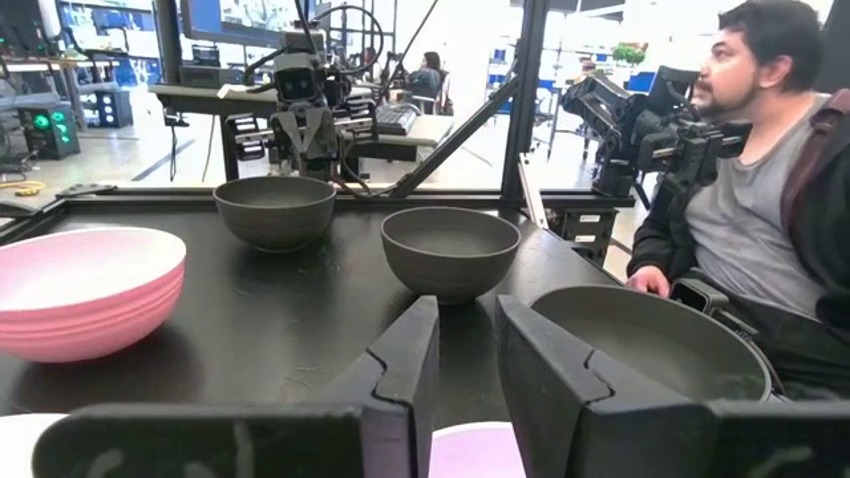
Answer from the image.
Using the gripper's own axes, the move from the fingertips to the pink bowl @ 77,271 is 0.334 m to the left, 0.103 m down and 0.262 m forward.
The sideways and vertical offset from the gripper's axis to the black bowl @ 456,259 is 0.014 m to the right and 0.091 m down.
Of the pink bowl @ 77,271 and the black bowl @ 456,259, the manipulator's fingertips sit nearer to the black bowl.
